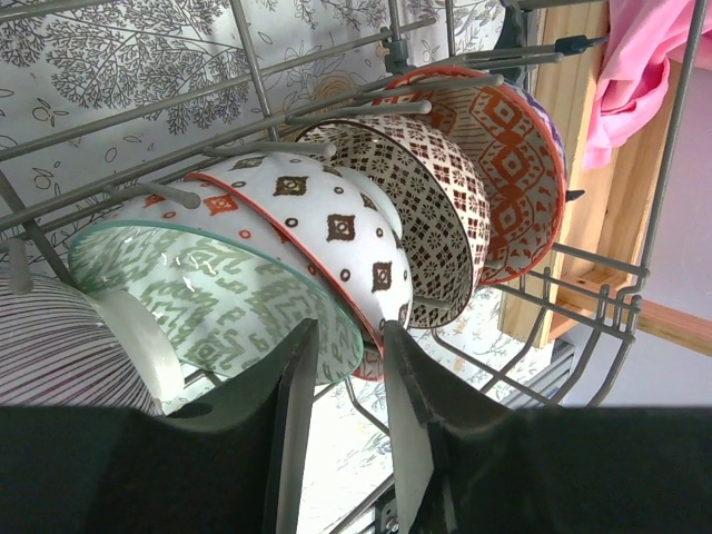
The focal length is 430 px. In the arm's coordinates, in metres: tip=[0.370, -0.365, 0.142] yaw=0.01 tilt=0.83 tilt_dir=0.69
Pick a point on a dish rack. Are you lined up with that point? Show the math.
Dish rack: pixel (616, 325)
Where the gripper would land, going straight down: (348, 326)
Gap right in the image ≈ 0.211 m
Gap up in the image ≈ -0.068 m
Image right, in the arm's axes = (cos(yaw), sin(yaw)) = (cos(0.01), sin(0.01)) = (1.000, 0.010)
Image up, in the arm's axes = (-sin(yaw), cos(yaw)) = (-0.010, 1.000)
Move = gap right × image right + gap up × image up = 0.211 × (1.000, 0.010) + (-0.068) × (-0.010, 1.000) = (0.212, -0.066) m
Target = tip + move = (0.370, -0.365) + (0.212, -0.066) = (0.582, -0.431) m
Length of the move = √(0.212² + (-0.066)²) = 0.222 m
Lined up (within 0.02 m)? 0.222 ≥ 0.02, so no
